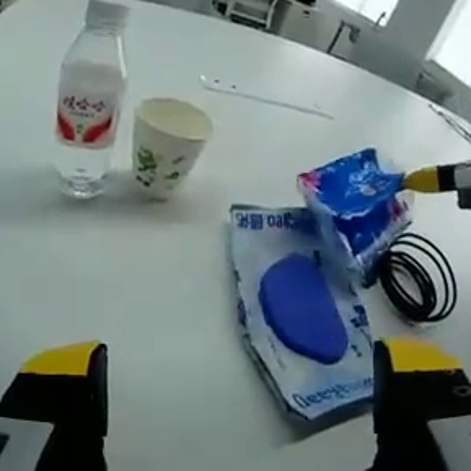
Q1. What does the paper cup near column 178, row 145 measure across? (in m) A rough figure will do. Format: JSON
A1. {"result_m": 0.06}

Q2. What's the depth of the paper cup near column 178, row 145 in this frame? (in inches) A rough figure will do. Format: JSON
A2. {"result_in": 11}

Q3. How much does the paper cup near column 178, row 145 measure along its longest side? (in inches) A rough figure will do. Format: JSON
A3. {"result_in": 4}

